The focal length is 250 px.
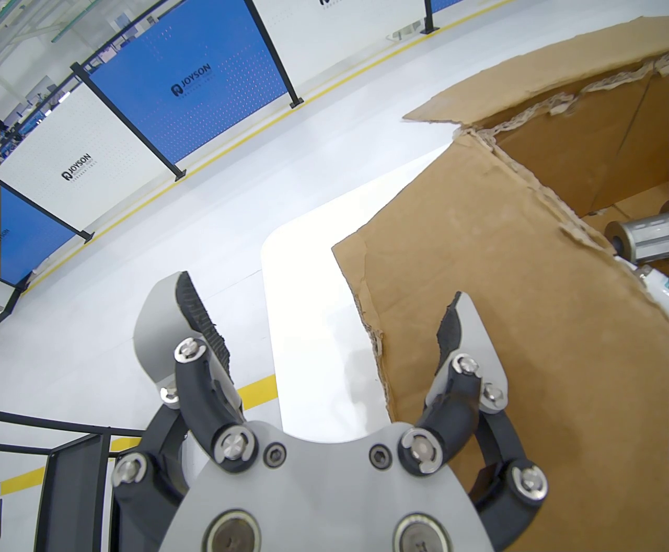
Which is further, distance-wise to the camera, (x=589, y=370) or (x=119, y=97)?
(x=119, y=97)

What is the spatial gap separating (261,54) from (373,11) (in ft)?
3.51

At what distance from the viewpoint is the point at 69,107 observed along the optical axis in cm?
194.2

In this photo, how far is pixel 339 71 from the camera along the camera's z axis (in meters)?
2.39

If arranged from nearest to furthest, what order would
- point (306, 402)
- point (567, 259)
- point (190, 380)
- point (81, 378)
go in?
point (190, 380) < point (567, 259) < point (306, 402) < point (81, 378)

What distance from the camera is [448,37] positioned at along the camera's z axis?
204.4 cm

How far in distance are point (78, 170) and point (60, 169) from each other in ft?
0.51

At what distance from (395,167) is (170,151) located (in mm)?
2339

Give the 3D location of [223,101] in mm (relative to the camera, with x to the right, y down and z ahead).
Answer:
(-959, -1698, 2274)

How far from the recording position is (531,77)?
0.16 m

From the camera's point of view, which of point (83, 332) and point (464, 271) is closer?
point (464, 271)

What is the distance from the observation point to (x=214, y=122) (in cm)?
238.4

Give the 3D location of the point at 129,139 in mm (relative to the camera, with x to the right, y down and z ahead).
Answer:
(-1880, -1367, 2281)

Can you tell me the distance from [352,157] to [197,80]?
5.528 feet

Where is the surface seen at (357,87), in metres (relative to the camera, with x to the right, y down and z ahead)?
(0.279, -1.697, 2.111)

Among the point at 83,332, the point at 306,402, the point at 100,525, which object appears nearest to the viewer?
the point at 306,402

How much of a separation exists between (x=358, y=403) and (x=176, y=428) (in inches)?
7.75

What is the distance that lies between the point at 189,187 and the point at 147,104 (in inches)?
31.39

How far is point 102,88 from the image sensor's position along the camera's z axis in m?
1.93

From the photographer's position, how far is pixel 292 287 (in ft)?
1.14

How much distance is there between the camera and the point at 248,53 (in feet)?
6.73

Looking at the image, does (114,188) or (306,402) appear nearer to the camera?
(306,402)

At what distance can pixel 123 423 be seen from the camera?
1209mm
